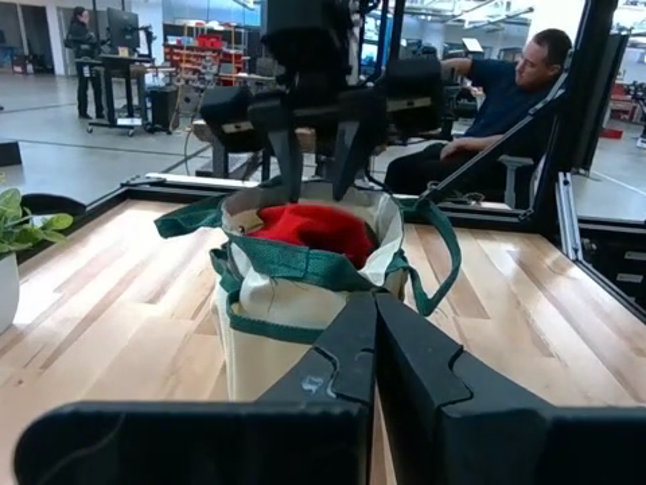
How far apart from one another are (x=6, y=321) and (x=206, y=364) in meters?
0.190

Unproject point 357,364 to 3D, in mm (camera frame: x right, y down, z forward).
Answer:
(5, 19, 69)

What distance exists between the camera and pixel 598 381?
0.384m

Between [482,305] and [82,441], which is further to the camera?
[482,305]

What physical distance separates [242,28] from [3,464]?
4316 millimetres

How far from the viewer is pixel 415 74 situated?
0.308m

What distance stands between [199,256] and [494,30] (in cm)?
343.9

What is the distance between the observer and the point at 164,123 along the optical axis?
4242mm

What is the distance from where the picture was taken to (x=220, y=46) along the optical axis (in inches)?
159.55

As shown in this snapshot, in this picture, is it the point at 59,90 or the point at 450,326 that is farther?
the point at 59,90

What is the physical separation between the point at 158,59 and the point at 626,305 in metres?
4.450

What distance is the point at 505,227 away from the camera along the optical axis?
765 mm

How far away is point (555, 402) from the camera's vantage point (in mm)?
358

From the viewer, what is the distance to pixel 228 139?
14.24 inches

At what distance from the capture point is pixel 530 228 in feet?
2.474

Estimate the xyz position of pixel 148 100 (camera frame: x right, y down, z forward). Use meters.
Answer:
(-1.652, -1.346, 4.182)

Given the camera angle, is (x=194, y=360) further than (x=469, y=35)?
No
